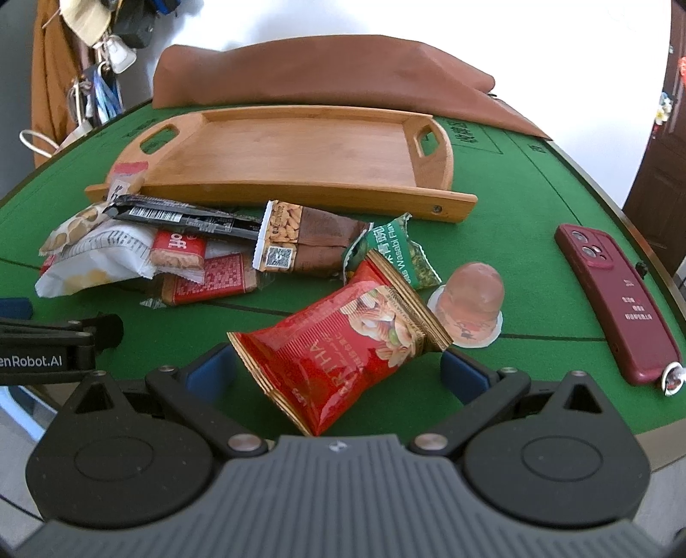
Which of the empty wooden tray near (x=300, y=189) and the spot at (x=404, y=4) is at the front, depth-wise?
empty wooden tray near (x=300, y=189)

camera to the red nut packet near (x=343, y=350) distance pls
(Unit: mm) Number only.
114

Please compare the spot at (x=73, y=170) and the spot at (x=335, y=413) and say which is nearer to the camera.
spot at (x=335, y=413)

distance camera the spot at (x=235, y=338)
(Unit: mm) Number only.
118

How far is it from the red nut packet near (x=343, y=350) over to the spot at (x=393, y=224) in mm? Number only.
97

